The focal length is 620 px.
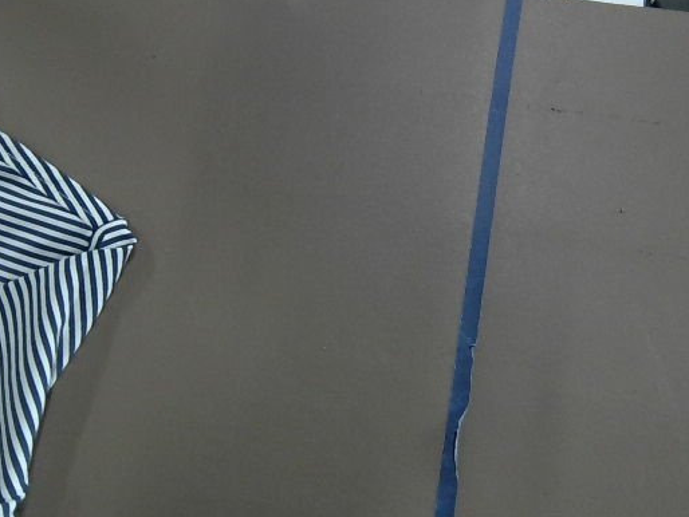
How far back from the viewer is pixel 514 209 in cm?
35.1

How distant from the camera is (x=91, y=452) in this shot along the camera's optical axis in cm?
32.7

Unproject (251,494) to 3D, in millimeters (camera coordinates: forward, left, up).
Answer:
(318, 47, -121)

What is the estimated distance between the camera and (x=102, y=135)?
14.77 inches

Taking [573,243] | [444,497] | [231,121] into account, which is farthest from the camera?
[231,121]

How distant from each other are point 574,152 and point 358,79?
135 millimetres

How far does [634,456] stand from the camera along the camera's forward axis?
31.5 centimetres

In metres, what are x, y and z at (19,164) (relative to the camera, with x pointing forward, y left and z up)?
(0.366, 0.192, 0.056)

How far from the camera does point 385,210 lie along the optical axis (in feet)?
1.163

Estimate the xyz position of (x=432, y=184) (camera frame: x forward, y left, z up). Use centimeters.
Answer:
(35.7, -5.1, 4.3)

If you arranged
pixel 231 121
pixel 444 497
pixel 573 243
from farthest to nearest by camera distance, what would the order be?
pixel 231 121 → pixel 573 243 → pixel 444 497

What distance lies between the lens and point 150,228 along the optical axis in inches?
14.12

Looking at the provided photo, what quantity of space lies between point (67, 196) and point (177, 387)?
0.130 metres

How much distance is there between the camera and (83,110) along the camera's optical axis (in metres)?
0.380

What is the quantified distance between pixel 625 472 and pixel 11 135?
0.396 m

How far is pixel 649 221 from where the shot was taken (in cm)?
34.6

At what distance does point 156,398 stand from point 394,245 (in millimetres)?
154

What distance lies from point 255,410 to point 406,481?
0.086 m

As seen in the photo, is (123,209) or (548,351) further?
(123,209)

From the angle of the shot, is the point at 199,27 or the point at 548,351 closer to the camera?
the point at 548,351

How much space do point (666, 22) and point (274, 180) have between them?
0.260 meters

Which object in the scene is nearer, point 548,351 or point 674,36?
point 548,351

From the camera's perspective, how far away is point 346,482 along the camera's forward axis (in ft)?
1.043
